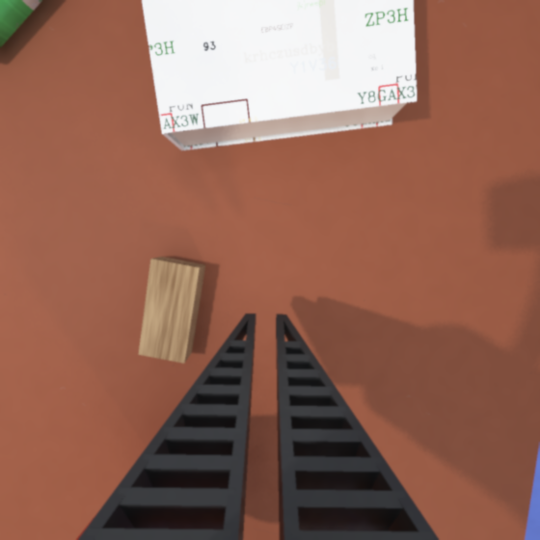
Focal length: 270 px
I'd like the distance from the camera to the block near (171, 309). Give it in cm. Roughly 16.1 centimetres
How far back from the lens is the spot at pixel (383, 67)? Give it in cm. Roughly 12.8 centimetres
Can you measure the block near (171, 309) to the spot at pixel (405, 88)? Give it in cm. Roughly 16.5 centimetres
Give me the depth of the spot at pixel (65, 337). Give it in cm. Roughly 18.0 centimetres
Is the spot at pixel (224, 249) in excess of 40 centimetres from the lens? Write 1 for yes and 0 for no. 0
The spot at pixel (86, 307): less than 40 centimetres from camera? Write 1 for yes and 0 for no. 1
